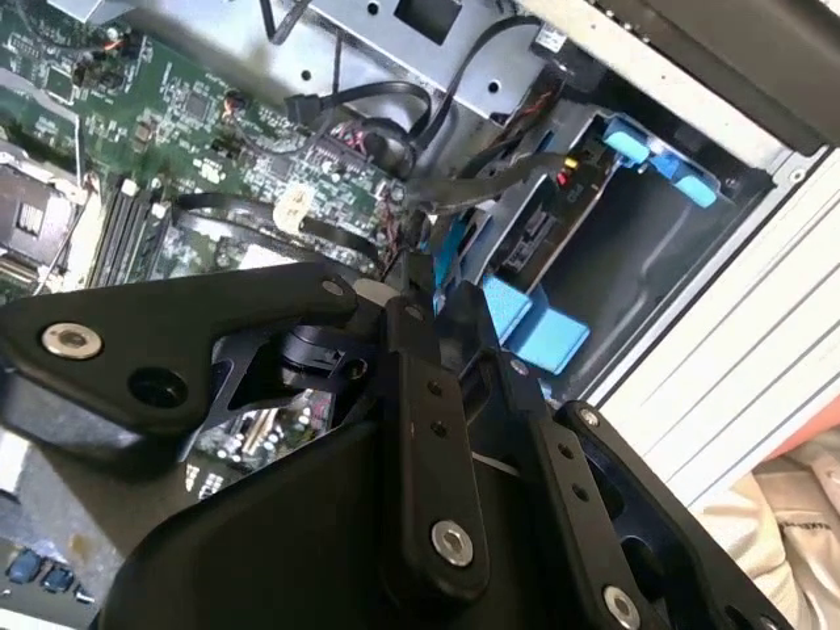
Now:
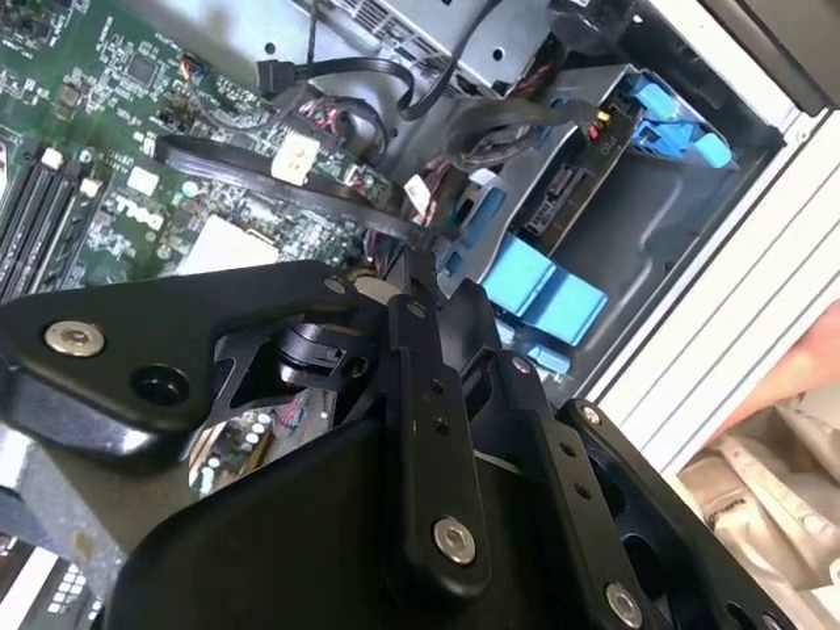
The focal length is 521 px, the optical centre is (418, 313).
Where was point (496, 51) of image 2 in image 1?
[492, 84]
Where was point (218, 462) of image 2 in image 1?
[277, 438]
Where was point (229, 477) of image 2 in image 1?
[287, 450]
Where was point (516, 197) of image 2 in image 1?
[500, 232]
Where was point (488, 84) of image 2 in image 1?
[486, 116]
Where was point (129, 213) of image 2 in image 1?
[194, 227]
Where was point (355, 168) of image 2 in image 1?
[384, 183]
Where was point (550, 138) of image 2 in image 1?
[532, 177]
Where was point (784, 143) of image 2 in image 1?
[774, 185]
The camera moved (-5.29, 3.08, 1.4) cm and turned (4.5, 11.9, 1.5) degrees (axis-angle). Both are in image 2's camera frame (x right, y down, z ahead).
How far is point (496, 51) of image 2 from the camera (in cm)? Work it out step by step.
Match in image 1: (492, 84)
Lens distortion: small
With the camera's turn undone = (492, 84) rotated by (-4.5, -11.9, -1.5) degrees = (377, 132)
Disparity in x = 377 - 496 = -119 px
Pixels from centre = 377 - 418 = -41 px
Depth = (focal length * move right - pixels from centre * move ahead) / disparity = (521 * (-5.29) - (-41) * 1.4) / (-119) = (-2756.09 - (-57.4)) / (-119) = -2698.69 / (-119) = 22.7 cm
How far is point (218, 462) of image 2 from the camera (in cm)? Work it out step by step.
Match in image 1: (277, 438)
Lens distortion: small
With the camera's turn undone = (277, 438) rotated by (-4.5, -11.9, -1.5) degrees = (151, 501)
Disparity in x = 151 - 218 = -67 px
Pixels from centre = 151 - 418 = -267 px
Depth = (focal length * move right - pixels from centre * move ahead) / disparity = (521 * (-5.29) - (-267) * 1.4) / (-67) = (-2756.09 - (-373.8)) / (-67) = -2382.29 / (-67) = 35.6 cm
